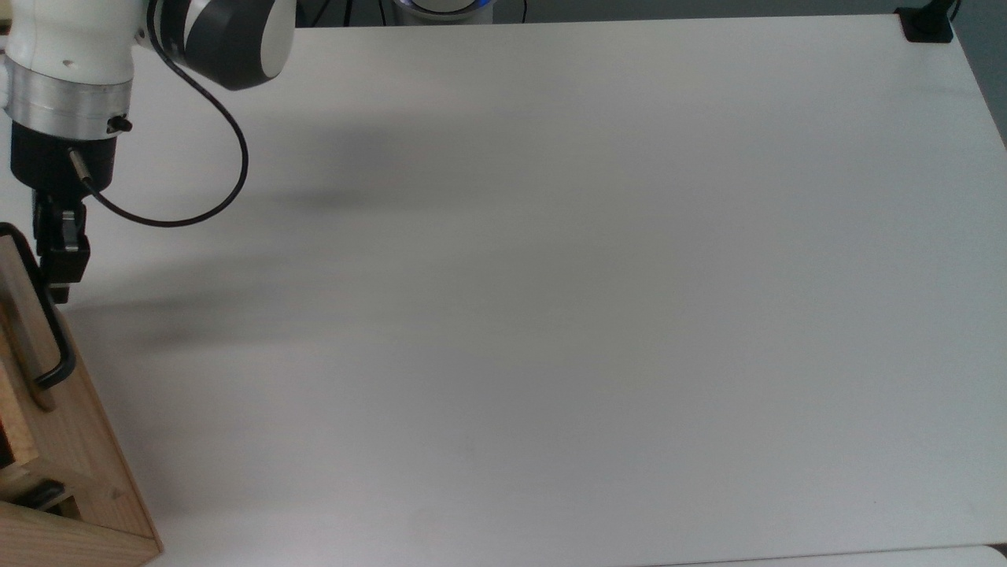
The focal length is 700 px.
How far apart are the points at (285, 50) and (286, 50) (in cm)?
0.1
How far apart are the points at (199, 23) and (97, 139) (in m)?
0.130
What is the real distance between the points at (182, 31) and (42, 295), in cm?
27.5
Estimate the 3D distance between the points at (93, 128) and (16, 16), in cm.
8.9
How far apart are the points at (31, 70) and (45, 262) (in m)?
0.178
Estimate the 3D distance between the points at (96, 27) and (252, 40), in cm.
11.2
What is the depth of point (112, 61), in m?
0.535
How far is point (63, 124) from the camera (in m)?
0.535
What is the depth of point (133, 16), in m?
0.529
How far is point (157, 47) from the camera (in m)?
0.593
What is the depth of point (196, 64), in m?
0.591
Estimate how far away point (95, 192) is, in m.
0.590
